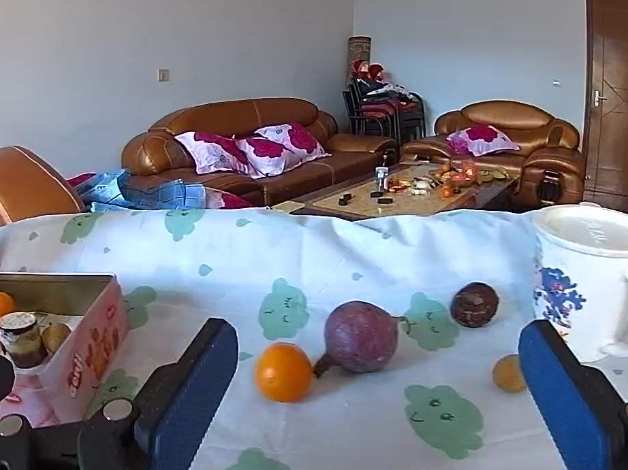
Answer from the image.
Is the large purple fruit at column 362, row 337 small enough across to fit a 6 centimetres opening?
yes

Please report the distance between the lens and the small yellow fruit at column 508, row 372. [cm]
Roughly 24.6 centimetres from the viewpoint.

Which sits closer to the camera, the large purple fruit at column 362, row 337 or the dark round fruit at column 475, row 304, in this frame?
The large purple fruit is nearer.

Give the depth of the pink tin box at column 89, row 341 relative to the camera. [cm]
The camera is 22.9 centimetres from the pink tin box at column 89, row 341.

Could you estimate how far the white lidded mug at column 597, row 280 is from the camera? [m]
Roughly 0.246 metres.

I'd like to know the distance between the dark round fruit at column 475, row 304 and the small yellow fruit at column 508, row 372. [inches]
About 3.3 inches, straight-line.

